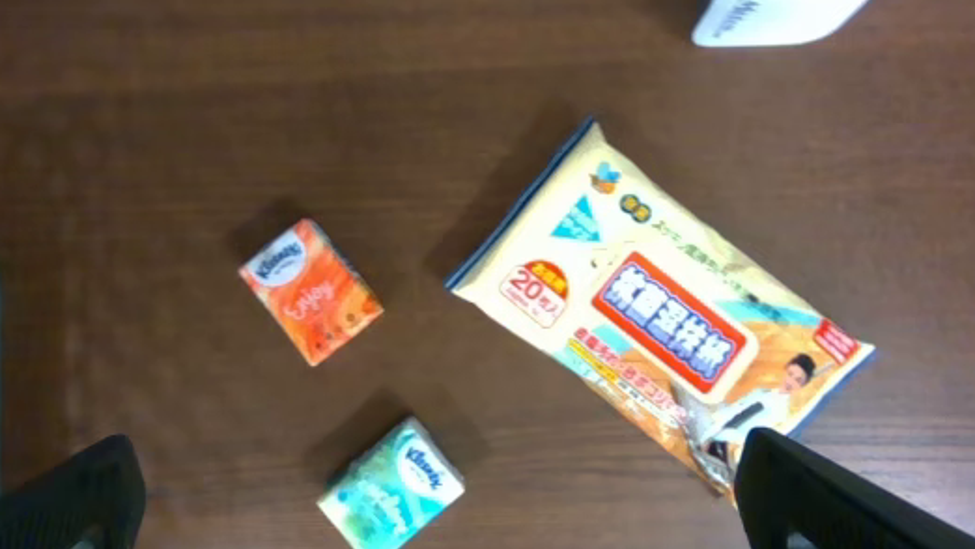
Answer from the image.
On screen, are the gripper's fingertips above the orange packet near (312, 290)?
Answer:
Nope
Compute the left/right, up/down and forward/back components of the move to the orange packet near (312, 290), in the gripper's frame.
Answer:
7.9 cm left, then 10.9 cm down, then 24.5 cm forward
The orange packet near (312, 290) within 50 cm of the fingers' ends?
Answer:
Yep
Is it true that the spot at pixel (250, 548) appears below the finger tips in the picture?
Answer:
Yep
